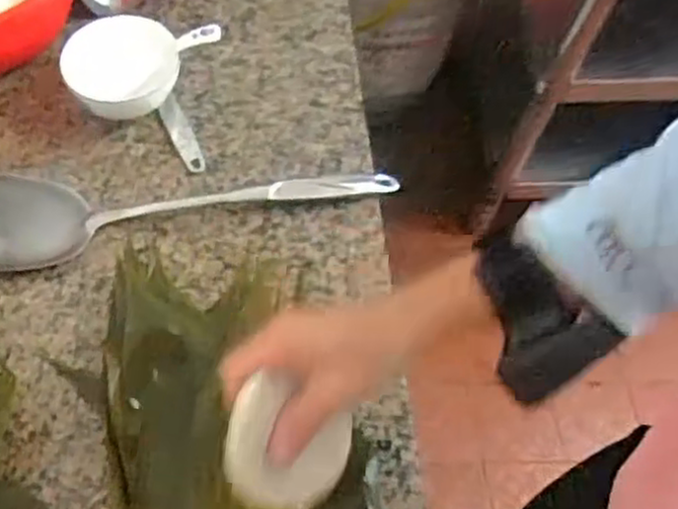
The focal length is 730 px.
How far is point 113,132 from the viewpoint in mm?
665

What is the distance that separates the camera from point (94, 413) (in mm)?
534

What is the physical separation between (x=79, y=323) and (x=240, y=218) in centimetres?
16.7

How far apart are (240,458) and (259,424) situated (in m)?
0.023

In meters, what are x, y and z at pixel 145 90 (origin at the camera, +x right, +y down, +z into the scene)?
(-0.175, -0.148, 0.635)

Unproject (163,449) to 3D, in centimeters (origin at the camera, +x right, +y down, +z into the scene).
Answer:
(-13.1, 14.3, 52.4)

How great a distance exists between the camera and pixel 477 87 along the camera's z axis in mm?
1569

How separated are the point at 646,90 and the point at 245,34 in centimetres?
76.6

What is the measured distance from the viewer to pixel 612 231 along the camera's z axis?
427 millimetres

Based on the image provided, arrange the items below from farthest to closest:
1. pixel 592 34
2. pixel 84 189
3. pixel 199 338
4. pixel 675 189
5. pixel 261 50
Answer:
pixel 592 34 → pixel 261 50 → pixel 84 189 → pixel 199 338 → pixel 675 189

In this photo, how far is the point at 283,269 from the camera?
621mm

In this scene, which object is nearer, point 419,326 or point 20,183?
point 419,326

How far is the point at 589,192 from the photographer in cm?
44.7

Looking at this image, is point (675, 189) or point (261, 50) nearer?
point (675, 189)

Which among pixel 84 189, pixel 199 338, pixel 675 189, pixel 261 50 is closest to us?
pixel 675 189

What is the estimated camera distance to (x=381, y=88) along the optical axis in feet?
5.012

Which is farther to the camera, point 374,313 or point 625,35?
point 625,35

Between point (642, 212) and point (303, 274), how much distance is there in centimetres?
27.1

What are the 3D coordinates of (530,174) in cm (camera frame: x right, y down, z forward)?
(32.5, -14.5, 143.1)

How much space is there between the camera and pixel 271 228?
64.0 centimetres

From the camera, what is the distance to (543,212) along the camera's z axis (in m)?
0.444

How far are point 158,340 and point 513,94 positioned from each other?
3.991 ft

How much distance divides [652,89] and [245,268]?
908 mm
